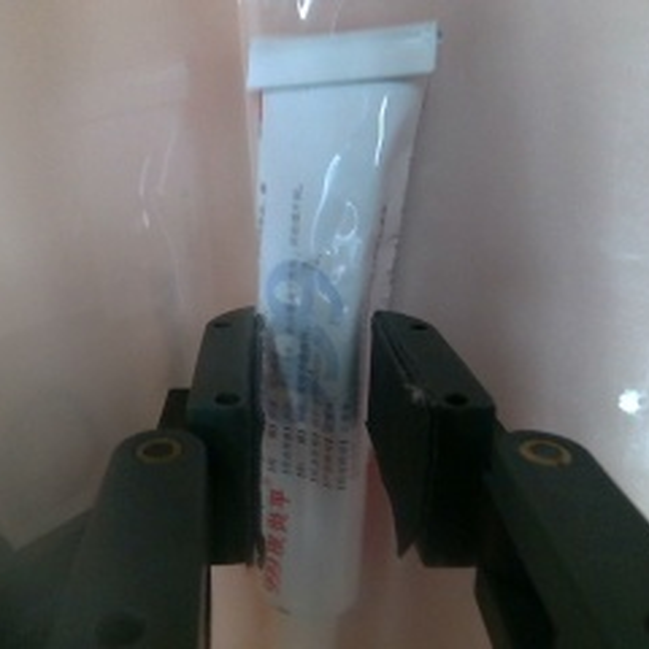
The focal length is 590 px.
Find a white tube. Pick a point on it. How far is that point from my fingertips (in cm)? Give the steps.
Where the fingertips would meet: pixel (310, 358), depth ≈ 11.2 cm
White tube: pixel (339, 82), depth ≈ 8.6 cm
Ahead = object depth − fingertip depth = 8.6 − 11.2 = -2.6 cm
Right of the fingertips ≈ 0.2 cm
Down from the fingertips ≈ -4.2 cm
Distance = √(ahead² + right² + down²) = √((-2.6)² + 0.2² + (-4.2)²) = 4.9 cm
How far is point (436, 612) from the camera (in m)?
0.12
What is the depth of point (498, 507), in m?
0.07
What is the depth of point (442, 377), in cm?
7.9
